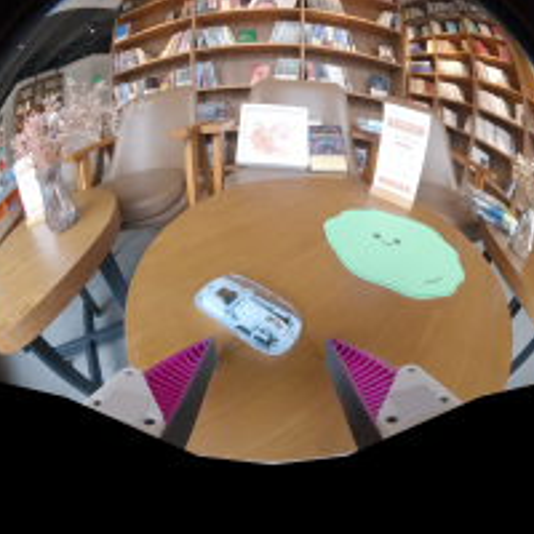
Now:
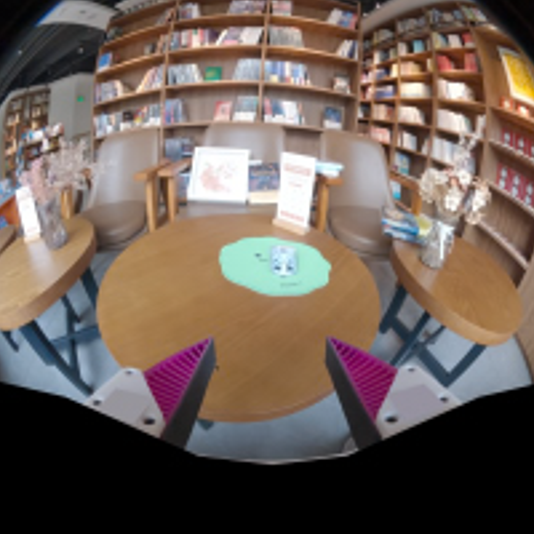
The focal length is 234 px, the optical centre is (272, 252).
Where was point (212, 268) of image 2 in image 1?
[324, 254]
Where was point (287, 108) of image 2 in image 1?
[331, 72]
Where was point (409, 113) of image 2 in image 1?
[449, 89]
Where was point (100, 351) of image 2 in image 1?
[127, 351]
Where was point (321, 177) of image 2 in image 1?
hidden
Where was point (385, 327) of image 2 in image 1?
hidden
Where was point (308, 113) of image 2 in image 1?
[353, 79]
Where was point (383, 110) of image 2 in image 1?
[420, 84]
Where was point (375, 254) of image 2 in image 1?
hidden
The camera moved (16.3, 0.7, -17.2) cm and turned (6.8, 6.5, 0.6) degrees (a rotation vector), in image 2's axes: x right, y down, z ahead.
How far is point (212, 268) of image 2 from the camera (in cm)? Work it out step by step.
Same point in image 1: (324, 254)
Lens distortion: small
Corrected for the turn = (324, 254) rotated by (-6.8, -6.5, -0.6) degrees = (297, 281)
Parallax in x = 297 - 212 = 85 px
Pixels from centre = 297 - 272 = 25 px
Depth = (focal length · move right - pixels from centre · move ahead) / parallax = (234 · 16.3 - 25 · (-17.2)) / 85 = (3814.2 - (-430)) / 85 = 4244.2 / 85 = 49.9 cm
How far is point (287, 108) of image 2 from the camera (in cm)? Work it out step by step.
Same point in image 1: (331, 72)
Lens distortion: too large to triangulate
Depth by eye ≈ 177.3 cm
